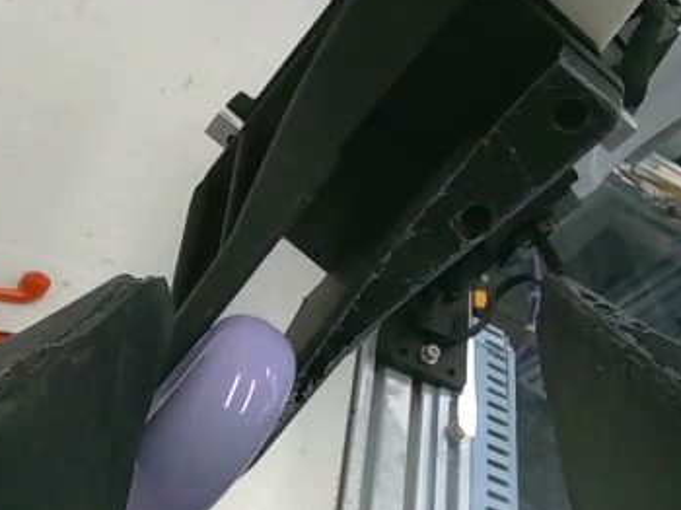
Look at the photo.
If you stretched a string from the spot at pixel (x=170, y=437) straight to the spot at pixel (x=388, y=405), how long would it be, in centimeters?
36.6 cm
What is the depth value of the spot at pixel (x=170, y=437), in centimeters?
14.4 cm
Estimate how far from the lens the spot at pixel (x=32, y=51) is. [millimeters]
501 mm
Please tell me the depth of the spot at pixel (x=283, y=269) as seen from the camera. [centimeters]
51.1 cm
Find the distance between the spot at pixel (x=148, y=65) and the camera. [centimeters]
54.9 cm
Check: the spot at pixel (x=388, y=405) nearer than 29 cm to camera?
no
